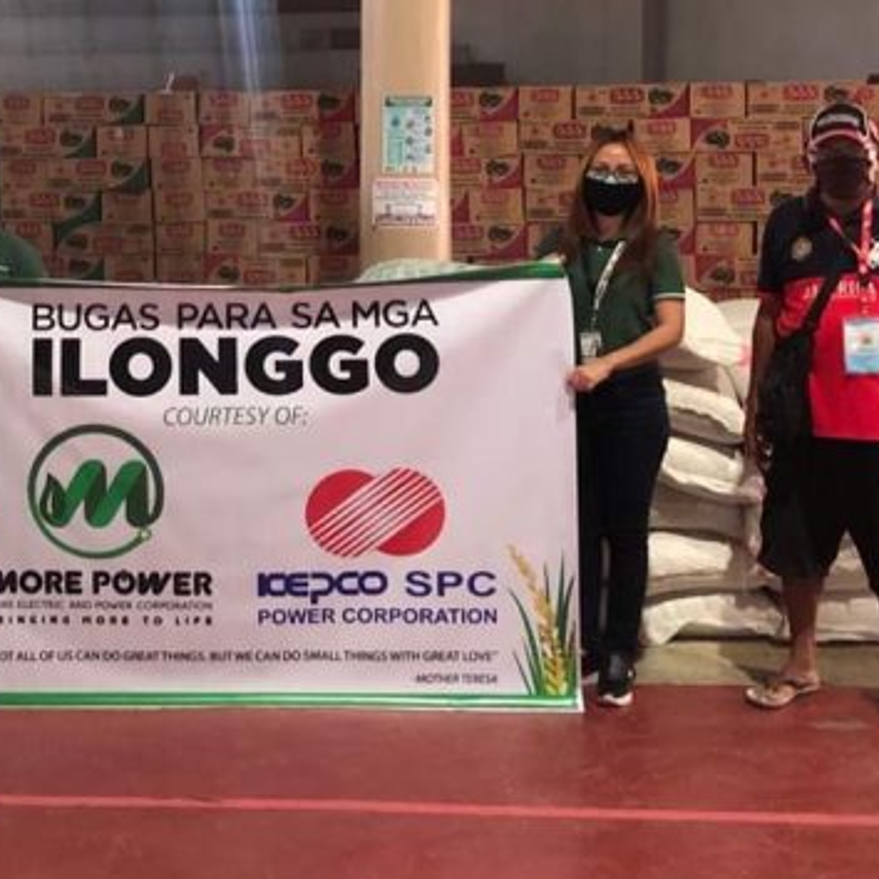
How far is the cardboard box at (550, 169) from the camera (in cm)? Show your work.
Edges: (522, 166), (583, 166)
Real size ≈ 31.5 cm
Apparent size = 583 - 522 = 61 px
Focal length ≈ 1510 px
Distance from the camera = focal length · real size / apparent size = 1510 · 31.5 / 61 = 779.8 cm
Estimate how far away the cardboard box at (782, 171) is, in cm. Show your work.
Edges: (754, 173), (808, 173)
Real size ≈ 28.2 cm
Apparent size = 808 - 754 = 54 px
Distance from the camera = focal length · real size / apparent size = 1510 · 28.2 / 54 = 788.6 cm
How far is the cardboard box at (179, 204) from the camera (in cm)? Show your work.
Edges: (153, 206), (204, 204)
Real size ≈ 27.3 cm
Apparent size = √((204 - 153)² + (206 - 204)²) = 51 px
Distance from the camera = focal length · real size / apparent size = 1510 · 27.3 / 51 = 808.3 cm
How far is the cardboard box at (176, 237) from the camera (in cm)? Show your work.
Edges: (154, 239), (205, 237)
Real size ≈ 27.9 cm
Apparent size = √((205 - 154)² + (239 - 237)²) = 51 px
Distance from the camera = focal length · real size / apparent size = 1510 · 27.9 / 51 = 826.1 cm
